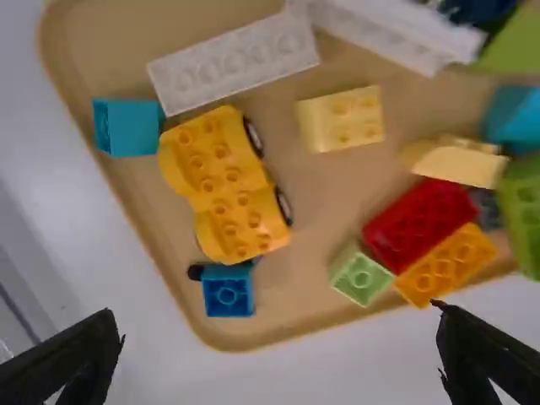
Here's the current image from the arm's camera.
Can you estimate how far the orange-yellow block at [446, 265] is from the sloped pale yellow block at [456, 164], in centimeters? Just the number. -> 7.0
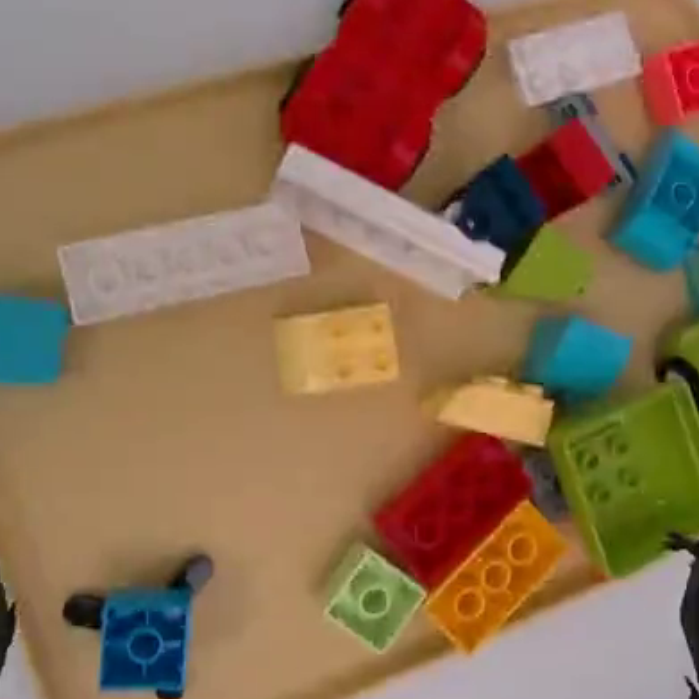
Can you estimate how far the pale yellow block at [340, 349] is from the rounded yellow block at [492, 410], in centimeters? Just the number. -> 6.7
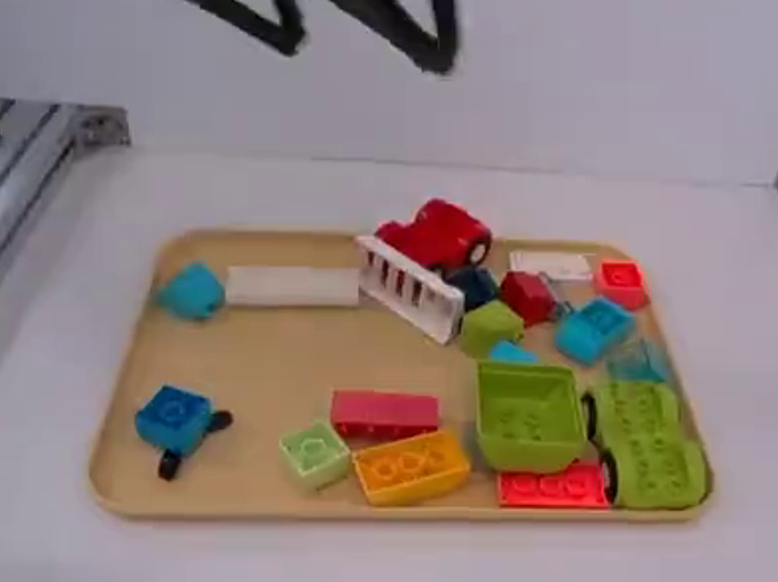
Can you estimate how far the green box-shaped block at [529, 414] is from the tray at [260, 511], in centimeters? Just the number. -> 17.3
